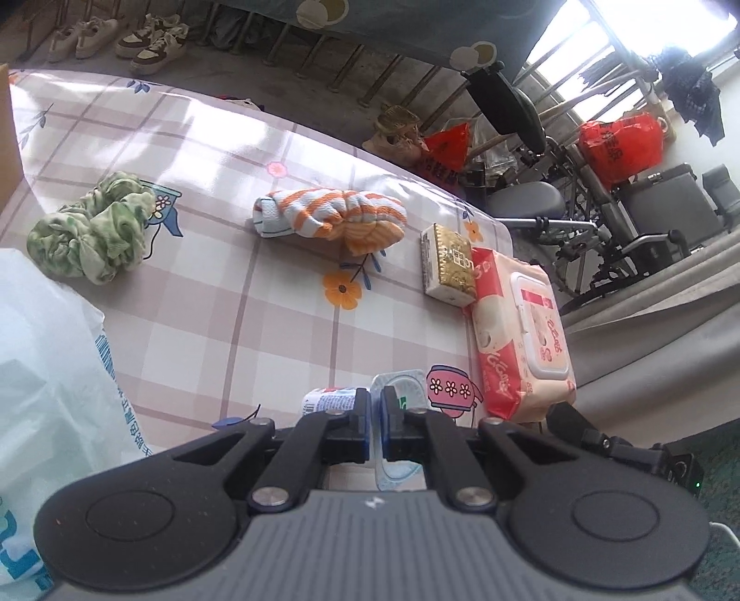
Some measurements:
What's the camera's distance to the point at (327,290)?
From the lens, the point at (327,290) is about 10.6 inches away.
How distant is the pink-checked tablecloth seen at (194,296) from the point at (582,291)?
The straight-line distance between the point at (582,291) and the pink-checked tablecloth seen at (194,296) is 47.0 inches.
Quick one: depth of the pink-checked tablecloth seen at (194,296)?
The distance from the camera to the pink-checked tablecloth seen at (194,296) is 8.1 inches.
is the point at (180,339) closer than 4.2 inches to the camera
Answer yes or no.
No.
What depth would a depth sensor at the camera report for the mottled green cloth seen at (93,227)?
Relative to the camera, the mottled green cloth seen at (93,227) sits at a depth of 5.8 inches.
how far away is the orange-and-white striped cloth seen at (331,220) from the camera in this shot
The camera is separated from the orange-and-white striped cloth seen at (331,220) by 9.8 inches.
